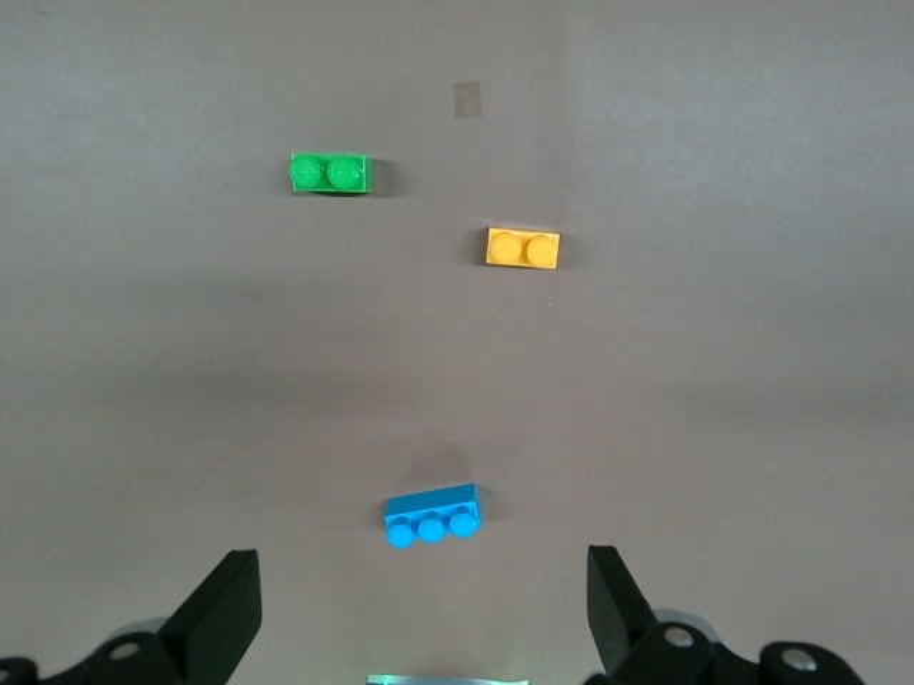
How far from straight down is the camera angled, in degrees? 14°
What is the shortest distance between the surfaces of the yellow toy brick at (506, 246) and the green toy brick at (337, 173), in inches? 4.3 in
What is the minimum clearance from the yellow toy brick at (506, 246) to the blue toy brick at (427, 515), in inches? 9.1 in
